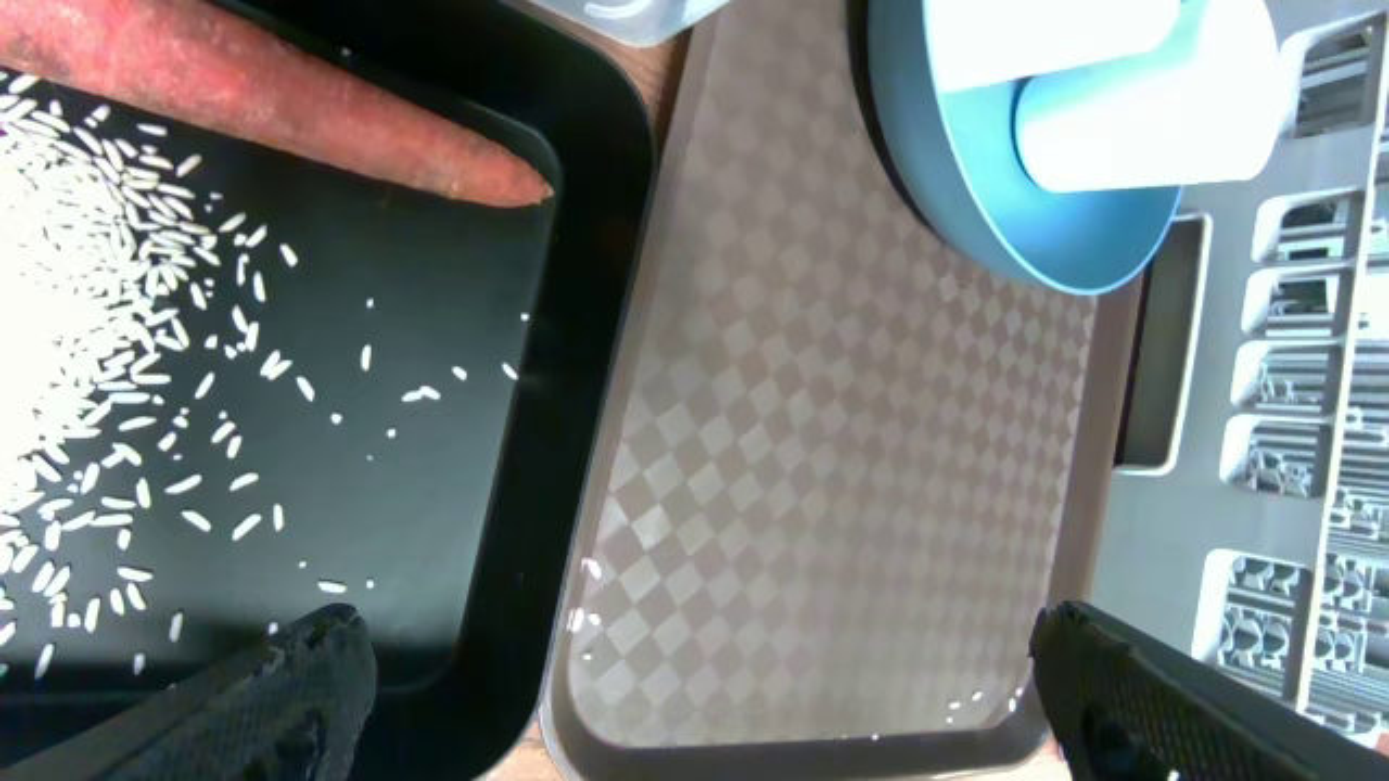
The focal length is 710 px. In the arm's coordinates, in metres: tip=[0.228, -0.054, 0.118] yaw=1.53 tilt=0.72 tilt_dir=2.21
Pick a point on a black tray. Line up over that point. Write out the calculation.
Black tray: at (437, 519)
Going straight down, the gripper lands at: (447, 501)
Error right in the picture ~ -0.003 m
Error up in the picture ~ -0.005 m
Picture right, in the arm's axes = (cos(yaw), sin(yaw)) = (cos(1.53), sin(1.53)) = (0.041, 0.999)
Picture up, in the arm's axes = (-sin(yaw), cos(yaw)) = (-0.999, 0.041)
Move = error right * picture right + error up * picture up = -0.003 * (0.041, 0.999) + (-0.005) * (-0.999, 0.041) = (0.005, -0.003) m
Goal = tip + move = (0.228, -0.054) + (0.005, -0.003) = (0.233, -0.057) m
Distance to move = sqrt(0.005**2 + (-0.003)**2) = 0.006 m
Lined up already (within 0.02 m)? 0.006 < 0.02, so yes
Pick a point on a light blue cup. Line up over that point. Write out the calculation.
Light blue cup: at (1073, 241)
Going straight down, the gripper lands at: (447, 501)
Error right in the picture ~ 0.276 m
Error up in the picture ~ 0.099 m
Picture right, in the arm's axes = (cos(yaw), sin(yaw)) = (cos(1.53), sin(1.53)) = (0.041, 0.999)
Picture up, in the arm's axes = (-sin(yaw), cos(yaw)) = (-0.999, 0.041)
Move = error right * picture right + error up * picture up = 0.276 * (0.041, 0.999) + 0.099 * (-0.999, 0.041) = (-0.088, 0.280) m
Goal = tip + move = (0.228, -0.054) + (-0.088, 0.280) = (0.140, 0.226) m
Distance to move = sqrt((-0.088)**2 + 0.280**2) = 0.294 m
Lined up already (within 0.02 m)? 0.294 >= 0.02, so no
